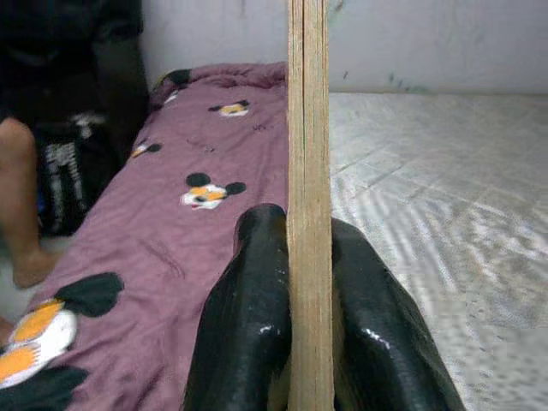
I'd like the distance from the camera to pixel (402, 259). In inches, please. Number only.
23.1
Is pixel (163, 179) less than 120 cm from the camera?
yes
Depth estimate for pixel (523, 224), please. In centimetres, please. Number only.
67.2
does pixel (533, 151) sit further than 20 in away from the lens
yes
